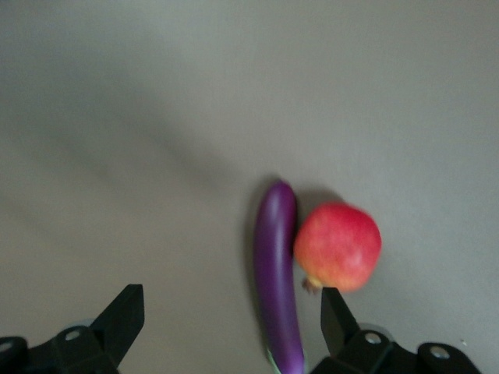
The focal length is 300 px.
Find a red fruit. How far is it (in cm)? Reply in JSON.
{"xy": [338, 238], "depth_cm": 24.6}
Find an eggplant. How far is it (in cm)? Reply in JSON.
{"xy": [276, 218], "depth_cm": 27.3}
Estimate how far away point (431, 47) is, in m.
0.271
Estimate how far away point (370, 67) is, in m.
0.275
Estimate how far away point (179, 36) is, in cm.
26.9
